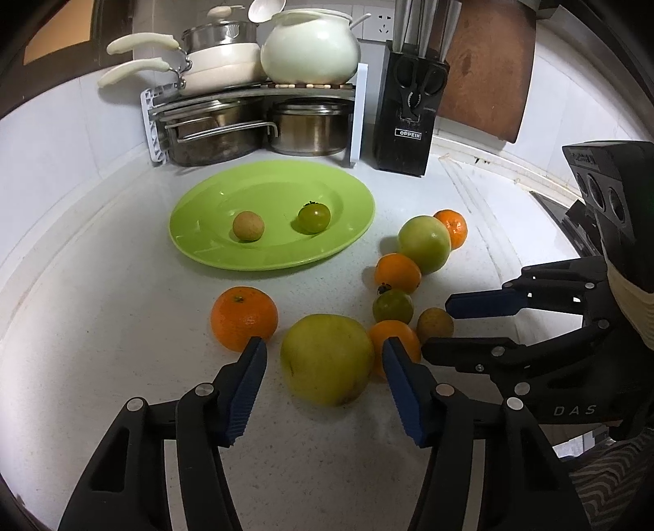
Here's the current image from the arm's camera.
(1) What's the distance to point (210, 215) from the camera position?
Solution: Close to 25.1 centimetres.
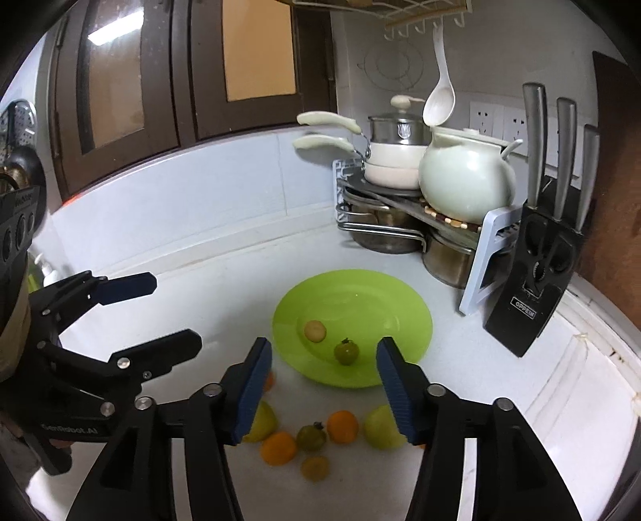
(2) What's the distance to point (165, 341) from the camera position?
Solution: Close to 10.4 centimetres.
